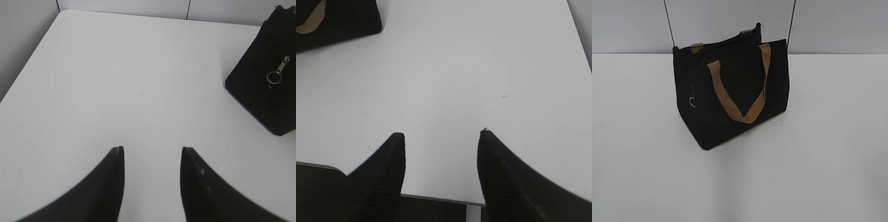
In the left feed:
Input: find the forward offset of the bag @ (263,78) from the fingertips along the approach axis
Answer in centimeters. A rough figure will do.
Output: Approx. 31 centimeters
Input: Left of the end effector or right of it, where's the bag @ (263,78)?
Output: Right
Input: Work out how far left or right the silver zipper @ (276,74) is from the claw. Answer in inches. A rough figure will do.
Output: 9 inches to the right
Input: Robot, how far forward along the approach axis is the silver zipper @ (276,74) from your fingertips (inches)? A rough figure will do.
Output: Approx. 12 inches
